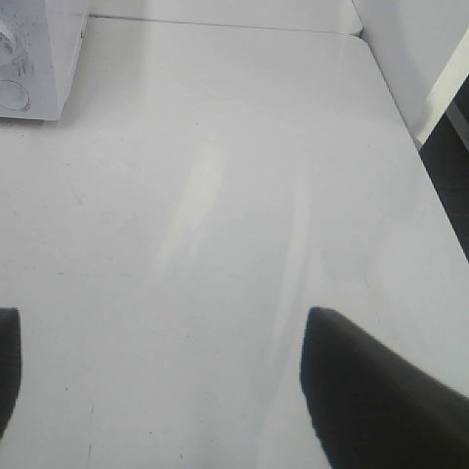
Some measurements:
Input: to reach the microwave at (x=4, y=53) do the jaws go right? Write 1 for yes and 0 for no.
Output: 0
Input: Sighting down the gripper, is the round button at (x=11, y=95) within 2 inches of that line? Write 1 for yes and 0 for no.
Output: 0
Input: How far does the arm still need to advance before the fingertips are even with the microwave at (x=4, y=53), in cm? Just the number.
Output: 35.5
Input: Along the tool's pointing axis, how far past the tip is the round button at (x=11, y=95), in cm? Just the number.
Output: 39.9
